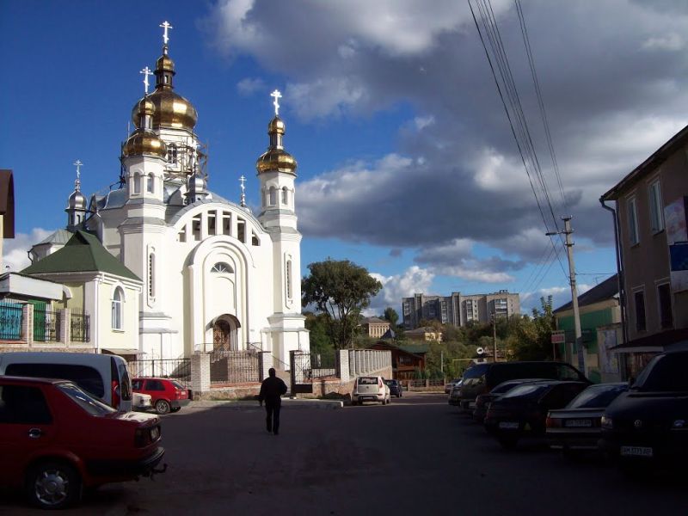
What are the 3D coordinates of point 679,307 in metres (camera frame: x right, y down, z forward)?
(9.00, 1.33, 20.22)

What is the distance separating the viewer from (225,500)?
373 inches

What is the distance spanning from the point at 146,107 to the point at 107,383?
1535 inches

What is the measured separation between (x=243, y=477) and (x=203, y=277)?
1480 inches

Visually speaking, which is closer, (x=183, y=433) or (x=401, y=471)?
(x=401, y=471)

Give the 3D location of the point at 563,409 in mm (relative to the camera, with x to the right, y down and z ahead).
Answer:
(3582, 2475, 12297)

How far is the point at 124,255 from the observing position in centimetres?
4662

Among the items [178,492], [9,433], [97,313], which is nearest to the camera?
[9,433]

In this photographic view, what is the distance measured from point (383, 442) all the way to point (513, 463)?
4.54 meters

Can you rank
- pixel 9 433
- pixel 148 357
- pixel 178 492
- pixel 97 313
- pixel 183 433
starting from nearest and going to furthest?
pixel 9 433, pixel 178 492, pixel 183 433, pixel 97 313, pixel 148 357

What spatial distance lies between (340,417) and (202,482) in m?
14.9

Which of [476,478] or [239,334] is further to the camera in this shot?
[239,334]

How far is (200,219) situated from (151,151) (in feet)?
17.5

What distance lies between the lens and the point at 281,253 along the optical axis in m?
51.3

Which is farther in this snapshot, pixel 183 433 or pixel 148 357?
pixel 148 357

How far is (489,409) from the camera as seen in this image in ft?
47.8

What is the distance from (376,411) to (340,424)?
22.6 ft

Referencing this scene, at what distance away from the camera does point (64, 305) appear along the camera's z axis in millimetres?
30344

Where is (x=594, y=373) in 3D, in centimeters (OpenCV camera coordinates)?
(1127, 520, 3391)

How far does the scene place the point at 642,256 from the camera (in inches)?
903

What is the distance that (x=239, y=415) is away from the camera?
27.2 m

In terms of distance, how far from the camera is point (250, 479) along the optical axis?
36.9 ft

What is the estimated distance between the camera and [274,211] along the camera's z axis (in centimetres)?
5178
